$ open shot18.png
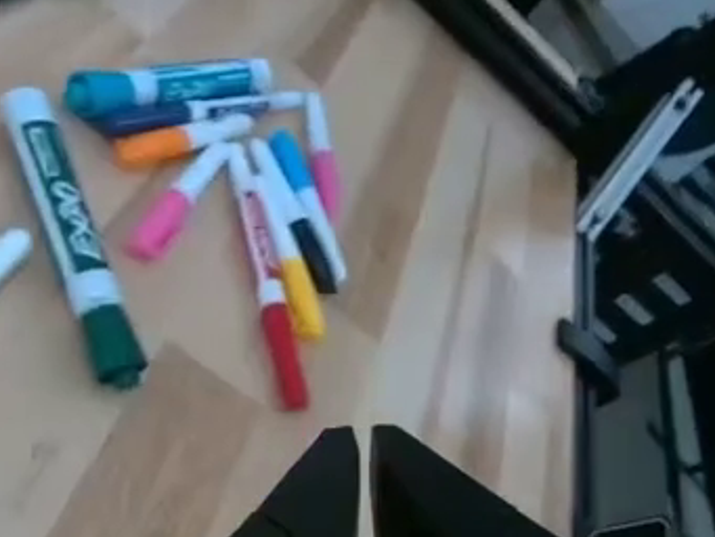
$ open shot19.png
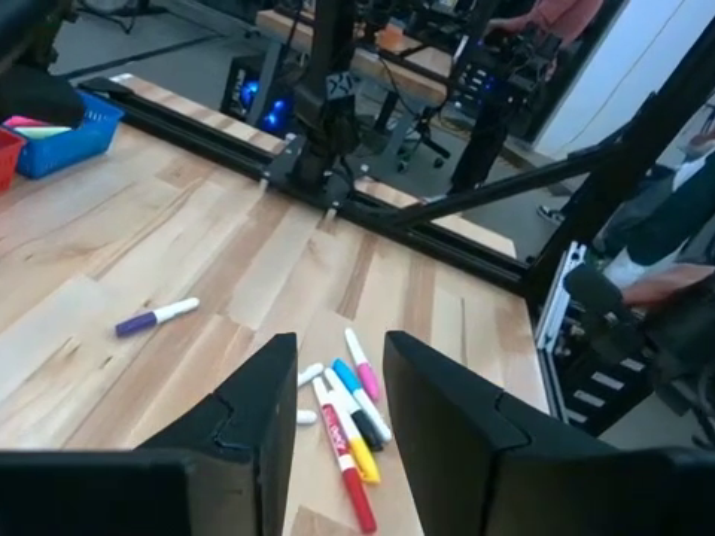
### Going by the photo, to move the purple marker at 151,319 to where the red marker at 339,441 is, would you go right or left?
Right

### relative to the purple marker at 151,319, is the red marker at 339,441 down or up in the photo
Down

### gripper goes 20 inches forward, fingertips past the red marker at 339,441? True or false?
True

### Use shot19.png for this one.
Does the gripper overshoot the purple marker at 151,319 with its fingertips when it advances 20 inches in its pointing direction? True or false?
True

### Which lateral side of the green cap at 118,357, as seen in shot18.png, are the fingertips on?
Right

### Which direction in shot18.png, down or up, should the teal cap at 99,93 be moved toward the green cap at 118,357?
Down

